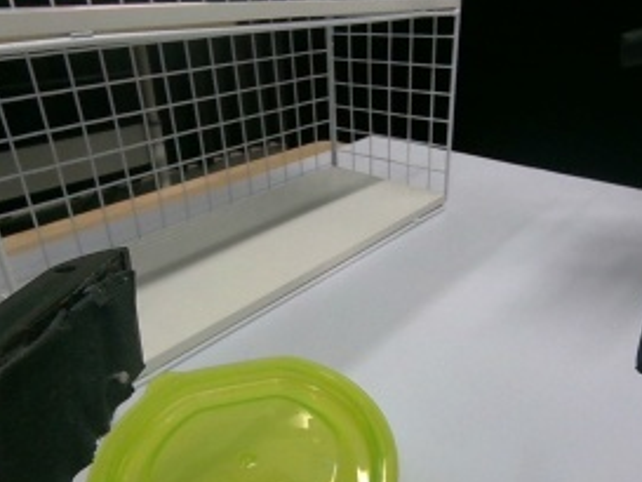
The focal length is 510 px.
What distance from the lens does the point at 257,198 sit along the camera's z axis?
0.526 m

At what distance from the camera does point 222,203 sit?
542mm

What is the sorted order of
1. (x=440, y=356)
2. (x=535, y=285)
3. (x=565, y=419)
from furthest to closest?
(x=535, y=285), (x=440, y=356), (x=565, y=419)

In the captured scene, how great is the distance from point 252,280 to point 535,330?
203 millimetres

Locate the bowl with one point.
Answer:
(248, 452)

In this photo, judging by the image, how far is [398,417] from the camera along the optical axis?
0.899ft

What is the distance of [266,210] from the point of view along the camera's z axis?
1.645ft

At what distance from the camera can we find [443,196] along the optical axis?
0.521 meters

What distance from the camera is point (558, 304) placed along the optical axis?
1.195 feet

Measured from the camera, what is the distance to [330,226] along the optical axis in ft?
1.526

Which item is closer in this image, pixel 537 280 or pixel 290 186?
pixel 537 280

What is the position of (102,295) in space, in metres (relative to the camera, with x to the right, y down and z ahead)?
(-0.034, 0.008, 0.081)

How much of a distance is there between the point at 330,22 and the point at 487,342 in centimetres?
23.6

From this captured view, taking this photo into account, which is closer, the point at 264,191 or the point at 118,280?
the point at 118,280

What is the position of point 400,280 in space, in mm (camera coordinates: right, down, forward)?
(64, 32, 402)

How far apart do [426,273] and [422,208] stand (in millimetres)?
108

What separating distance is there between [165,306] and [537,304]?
26.5 cm

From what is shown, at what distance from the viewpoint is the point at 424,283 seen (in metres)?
0.398
